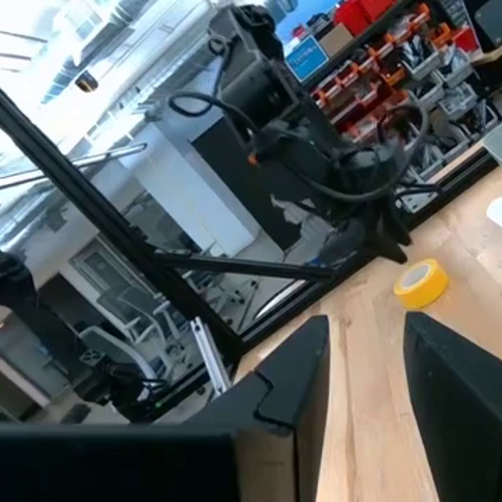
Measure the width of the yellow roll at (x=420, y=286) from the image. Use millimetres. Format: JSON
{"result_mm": 58}
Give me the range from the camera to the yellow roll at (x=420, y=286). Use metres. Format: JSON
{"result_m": 0.499}
